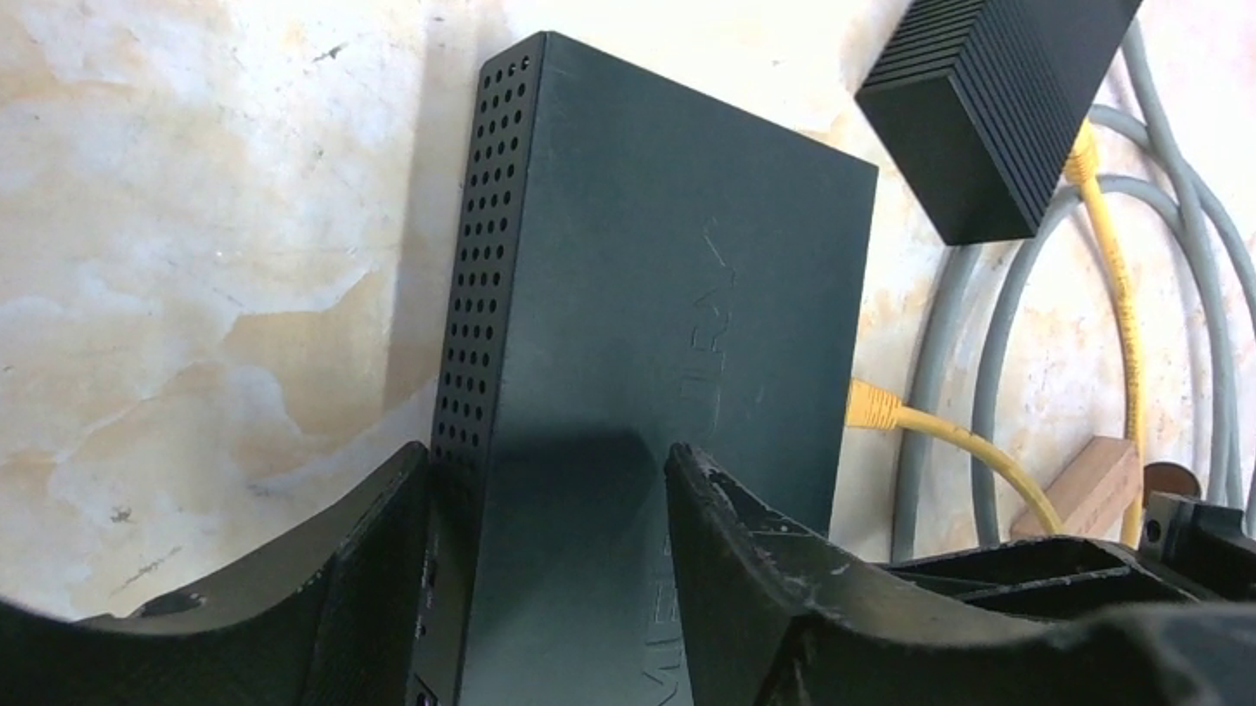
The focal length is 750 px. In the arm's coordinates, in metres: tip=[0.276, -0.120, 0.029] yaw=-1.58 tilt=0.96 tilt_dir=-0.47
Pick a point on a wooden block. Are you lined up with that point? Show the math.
Wooden block: at (1092, 492)
Where the gripper would land if lowered straight down: (552, 464)
Offset right in the picture ≈ 0.255 m
Offset up in the picture ≈ -0.035 m
Picture right, in the arm's axes = (cos(yaw), sin(yaw)) = (cos(-1.58), sin(-1.58)) = (-0.009, -1.000)
Picture up, in the arm's axes = (-sin(yaw), cos(yaw)) = (1.000, -0.009)
Move = offset right × picture right + offset up × picture up = 0.255 × (-0.009, -1.000) + (-0.035) × (1.000, -0.009) = (-0.037, -0.255) m
Goal = tip + move = (0.276, -0.120) + (-0.037, -0.255) = (0.239, -0.375) m
Length of the move = √((-0.037)² + (-0.255)²) = 0.258 m
Lined up (within 0.02 m)? 0.258 ≥ 0.02, so no
